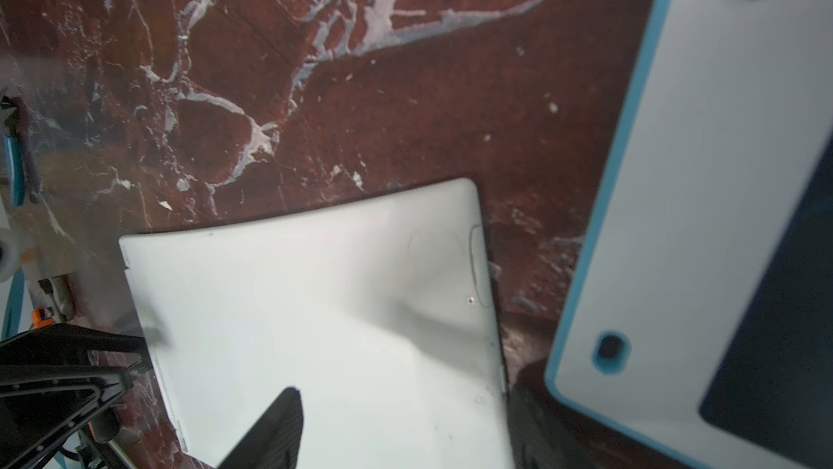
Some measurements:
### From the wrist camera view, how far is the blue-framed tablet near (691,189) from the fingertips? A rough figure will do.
roughly 0.09 m

